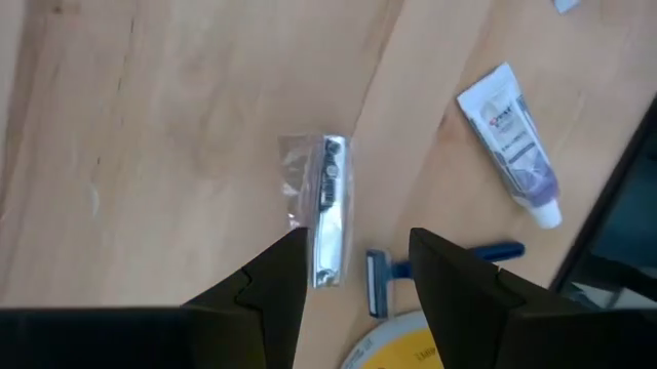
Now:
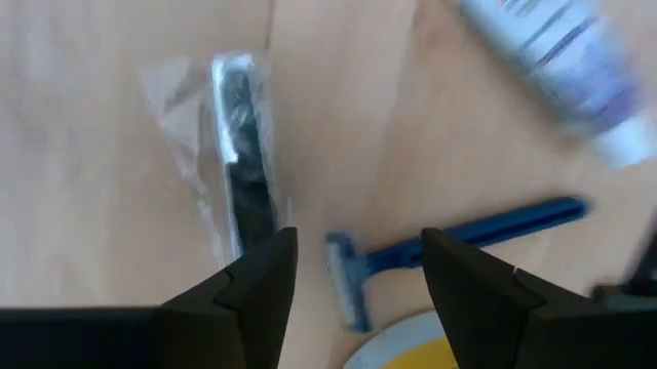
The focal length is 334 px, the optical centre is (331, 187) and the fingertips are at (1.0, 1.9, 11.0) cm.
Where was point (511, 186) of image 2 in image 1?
[480, 231]
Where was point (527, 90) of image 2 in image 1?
[500, 173]
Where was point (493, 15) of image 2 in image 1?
[487, 129]
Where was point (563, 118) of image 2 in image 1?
[517, 194]
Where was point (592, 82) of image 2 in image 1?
[535, 177]
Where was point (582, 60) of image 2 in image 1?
[531, 164]
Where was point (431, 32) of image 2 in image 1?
[450, 130]
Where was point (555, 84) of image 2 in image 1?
[516, 174]
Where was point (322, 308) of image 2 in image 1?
[355, 299]
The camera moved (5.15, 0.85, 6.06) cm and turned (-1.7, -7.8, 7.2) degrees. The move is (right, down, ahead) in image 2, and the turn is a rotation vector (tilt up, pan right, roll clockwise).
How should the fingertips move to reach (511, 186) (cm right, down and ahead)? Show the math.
Same point in image 1: (480, 231)
Lens distortion: small
With the camera's turn undone = (480, 231) rotated by (1.7, 7.8, -7.2) degrees = (542, 201)
Parallax in x = 542 - 511 = 31 px
Pixels from centre = 542 - 331 = 211 px
Depth = (focal length × move right - pixels from centre × move ahead) / parallax = (334 × 5.15 - 211 × 6.06) / 31 = (1720.1 - 1278.66) / 31 = 441.44 / 31 = 14.2 cm
Right of the camera ≈ 7.8 cm
Down from the camera ≈ -0.1 cm
Offset = (right, down, depth) - fingertips = (7.8, -0.1, 14.2) - (1.0, 1.9, 11.0) = (6.8, -2.0, 3.2) cm
Would closing now pinch that exact spot? no
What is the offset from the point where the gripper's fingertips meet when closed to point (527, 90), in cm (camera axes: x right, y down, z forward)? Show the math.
Same point in image 1: (500, 173)
Lens distortion: small
With the camera's turn undone = (500, 173) rotated by (1.7, 7.8, -7.2) degrees = (558, 136)
Parallax in y = 136 - 90 = 46 px
Pixels from centre = 136 - 187 = -51 px
Depth = (focal length × move down - pixels from centre × move ahead) / parallax = (334 × 0.85 - (-51) × 6.06) / 46 = (283.9 - (-309.06)) / 46 = 592.96 / 46 = 12.9 cm
Right of the camera = (x - centre x) × depth / focal length = (527 - 331) × 12.9 / 334 = 7.6 cm
Down from the camera = (y - centre y) × depth / focal length = (90 - 187) × 12.9 / 334 = -3.7 cm
Offset = (right, down, depth) - fingertips = (7.6, -3.7, 12.9) - (1.0, 1.9, 11.0) = (6.6, -5.6, 1.9) cm
Would closing now pinch that exact spot? no
